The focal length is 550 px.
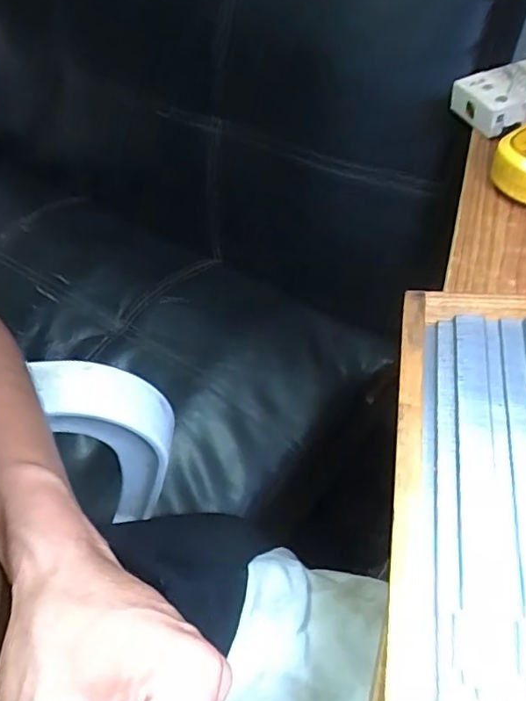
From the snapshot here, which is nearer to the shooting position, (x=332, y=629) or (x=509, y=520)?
(x=509, y=520)

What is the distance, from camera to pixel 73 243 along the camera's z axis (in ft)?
3.53

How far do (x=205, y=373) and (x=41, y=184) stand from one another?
0.75 m

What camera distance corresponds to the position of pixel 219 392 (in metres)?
0.75

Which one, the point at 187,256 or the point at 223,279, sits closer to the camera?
the point at 223,279

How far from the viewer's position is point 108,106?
3.418 ft

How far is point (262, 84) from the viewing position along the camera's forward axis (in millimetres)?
960

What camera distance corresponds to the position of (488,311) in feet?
0.99

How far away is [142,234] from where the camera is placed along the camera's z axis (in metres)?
1.03

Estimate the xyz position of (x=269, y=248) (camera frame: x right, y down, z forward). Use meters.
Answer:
(0.013, -0.185, 1.017)

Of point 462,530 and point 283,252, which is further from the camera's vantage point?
point 283,252

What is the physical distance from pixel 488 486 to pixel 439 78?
1.806ft

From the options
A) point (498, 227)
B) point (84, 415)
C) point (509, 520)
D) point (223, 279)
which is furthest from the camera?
point (223, 279)

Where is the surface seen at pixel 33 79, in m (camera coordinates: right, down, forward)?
(-0.464, -0.550, 1.185)

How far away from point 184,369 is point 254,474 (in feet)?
0.65

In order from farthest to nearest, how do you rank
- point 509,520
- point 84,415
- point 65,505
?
point 84,415, point 65,505, point 509,520

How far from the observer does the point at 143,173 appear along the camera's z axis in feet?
3.50

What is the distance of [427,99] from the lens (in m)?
0.68

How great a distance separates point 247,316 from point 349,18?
41.4 centimetres

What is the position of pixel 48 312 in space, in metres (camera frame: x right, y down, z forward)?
(-0.349, -0.061, 0.926)

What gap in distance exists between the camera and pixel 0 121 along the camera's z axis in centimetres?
127.9

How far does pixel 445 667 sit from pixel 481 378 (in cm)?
13.9

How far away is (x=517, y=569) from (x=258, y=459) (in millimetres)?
490
